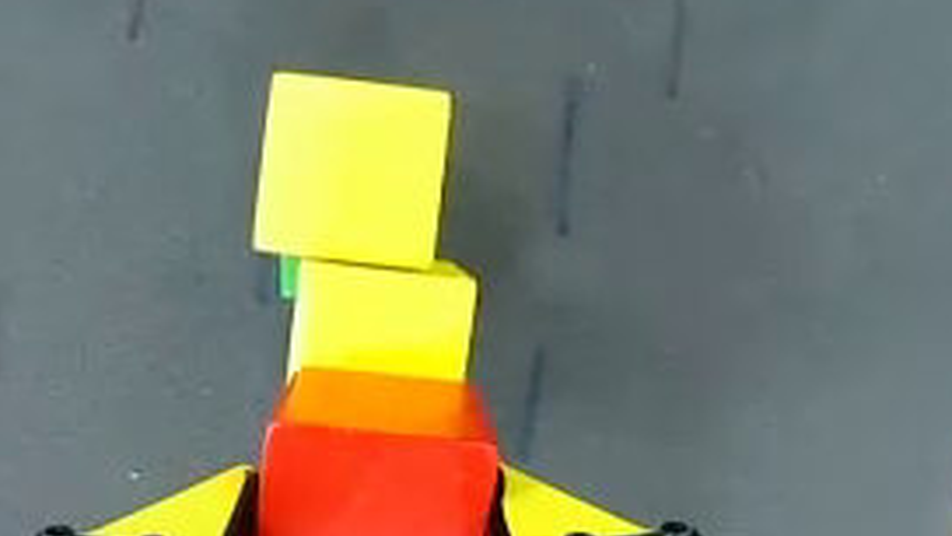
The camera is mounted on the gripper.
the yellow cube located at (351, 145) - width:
3 cm
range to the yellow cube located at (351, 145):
12 cm
